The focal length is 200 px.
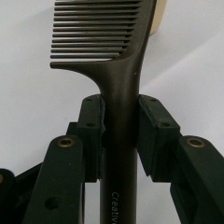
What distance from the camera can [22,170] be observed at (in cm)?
16.6

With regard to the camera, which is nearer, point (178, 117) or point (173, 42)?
point (178, 117)

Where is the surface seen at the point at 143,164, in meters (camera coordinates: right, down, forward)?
(0.014, 0.024, 0.091)

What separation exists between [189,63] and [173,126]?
17.2 cm

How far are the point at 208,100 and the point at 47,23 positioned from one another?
213 millimetres

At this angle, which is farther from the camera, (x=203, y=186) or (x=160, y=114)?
(x=160, y=114)

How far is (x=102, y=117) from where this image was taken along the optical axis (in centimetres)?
8.8

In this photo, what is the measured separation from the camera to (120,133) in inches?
3.80

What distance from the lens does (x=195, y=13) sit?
27.0cm

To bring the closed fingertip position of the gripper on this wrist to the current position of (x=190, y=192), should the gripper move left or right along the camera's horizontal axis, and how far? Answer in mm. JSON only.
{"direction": "right", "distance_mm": 20}

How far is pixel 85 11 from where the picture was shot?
9.8 centimetres

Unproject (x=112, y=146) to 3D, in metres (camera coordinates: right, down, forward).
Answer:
(0.000, 0.017, 0.096)

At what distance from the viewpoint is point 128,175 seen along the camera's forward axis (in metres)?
0.097

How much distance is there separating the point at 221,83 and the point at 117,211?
7.11 inches

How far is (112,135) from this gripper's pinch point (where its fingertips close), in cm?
1.9

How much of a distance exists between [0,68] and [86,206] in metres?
0.171

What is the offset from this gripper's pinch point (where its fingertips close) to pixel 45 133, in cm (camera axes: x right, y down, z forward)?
(-6.7, 1.7, 7.1)

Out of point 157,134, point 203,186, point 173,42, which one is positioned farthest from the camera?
point 173,42

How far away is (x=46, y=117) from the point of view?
7.48 inches

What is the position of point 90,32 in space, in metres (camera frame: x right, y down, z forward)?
(-0.011, -0.039, 0.098)

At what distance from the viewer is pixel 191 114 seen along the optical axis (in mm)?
196

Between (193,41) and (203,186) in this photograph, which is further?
(193,41)

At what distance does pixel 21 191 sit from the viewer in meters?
0.064

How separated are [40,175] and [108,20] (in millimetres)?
77

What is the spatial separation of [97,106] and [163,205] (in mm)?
108

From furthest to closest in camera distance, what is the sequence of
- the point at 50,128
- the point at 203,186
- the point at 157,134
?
the point at 50,128, the point at 157,134, the point at 203,186

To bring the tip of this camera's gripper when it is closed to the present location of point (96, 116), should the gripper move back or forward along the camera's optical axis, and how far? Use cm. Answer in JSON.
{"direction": "back", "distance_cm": 2.8}
